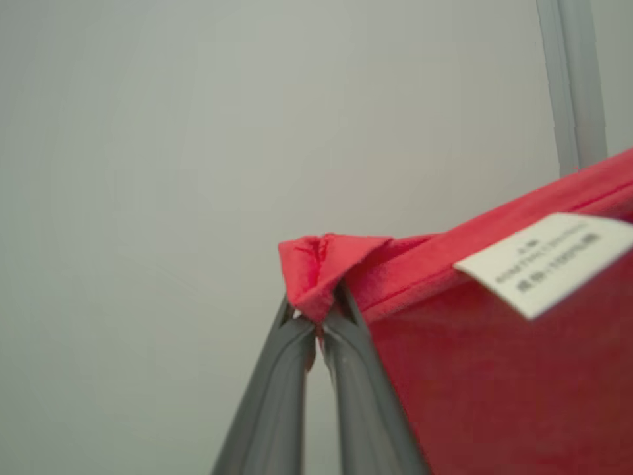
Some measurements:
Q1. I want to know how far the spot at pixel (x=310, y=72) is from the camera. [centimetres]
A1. 36.8 centimetres

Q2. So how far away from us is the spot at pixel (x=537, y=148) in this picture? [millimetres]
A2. 415 millimetres

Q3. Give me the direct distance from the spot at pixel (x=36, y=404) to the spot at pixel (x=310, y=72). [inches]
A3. 22.7 inches

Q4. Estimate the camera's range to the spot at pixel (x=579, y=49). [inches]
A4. 15.6 inches

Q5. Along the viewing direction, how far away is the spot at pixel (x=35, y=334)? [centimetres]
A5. 42.0 centimetres

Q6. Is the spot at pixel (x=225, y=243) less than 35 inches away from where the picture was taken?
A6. yes

